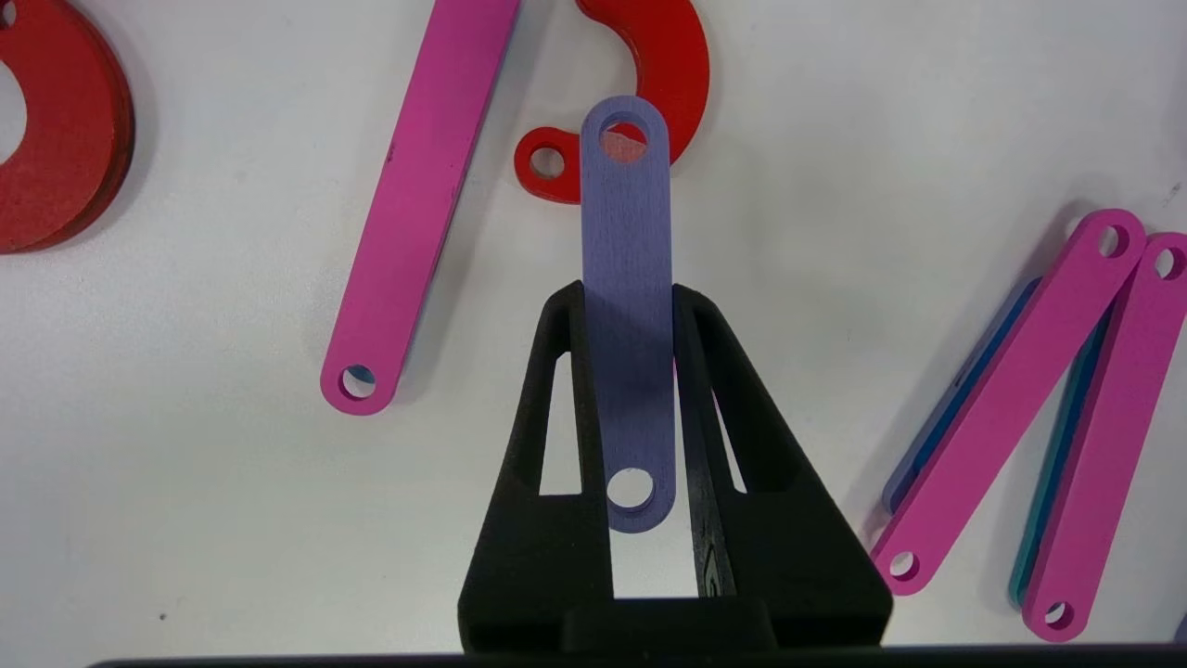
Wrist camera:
Which has more distance from the camera: the pink strip at (416, 195) or the purple strip at (626, 277)? Answer in JSON. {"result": "pink strip"}
The purple strip at (626, 277) — how long is it in inches? Answer in JSON. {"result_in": 3.5}
Judging by the image, how wide do you think the purple strip at (626, 277) is in inches? Answer in JSON. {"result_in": 0.7}
